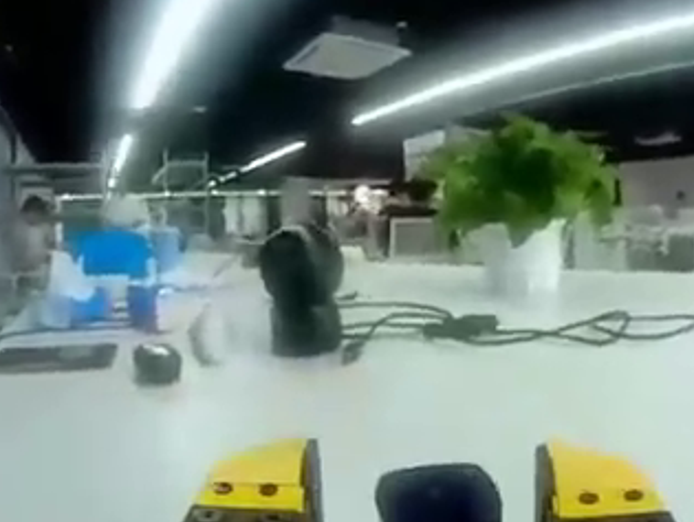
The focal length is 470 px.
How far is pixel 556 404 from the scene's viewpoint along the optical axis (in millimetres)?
298

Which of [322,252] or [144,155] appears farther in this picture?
[144,155]

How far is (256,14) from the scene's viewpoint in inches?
127.07

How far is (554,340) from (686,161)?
4.678 metres

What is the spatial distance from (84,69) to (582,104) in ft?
16.495

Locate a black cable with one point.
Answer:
(481, 324)

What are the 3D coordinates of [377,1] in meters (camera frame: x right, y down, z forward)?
(0.155, -1.920, 3.079)

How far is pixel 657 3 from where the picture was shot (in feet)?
8.320

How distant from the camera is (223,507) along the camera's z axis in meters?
0.081

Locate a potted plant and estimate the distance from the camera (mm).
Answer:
(523,203), 692 mm

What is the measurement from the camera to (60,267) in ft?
2.184

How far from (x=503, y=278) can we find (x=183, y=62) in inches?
162.52

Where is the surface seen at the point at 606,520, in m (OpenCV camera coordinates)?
(0.044, 0.049, 0.065)

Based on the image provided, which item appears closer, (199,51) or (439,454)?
(439,454)

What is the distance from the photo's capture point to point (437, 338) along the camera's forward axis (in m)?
0.526

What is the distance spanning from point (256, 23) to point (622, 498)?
3.906 meters

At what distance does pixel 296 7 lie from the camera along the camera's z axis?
3164 millimetres

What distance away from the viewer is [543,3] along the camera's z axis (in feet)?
9.427

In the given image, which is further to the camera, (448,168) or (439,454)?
(448,168)
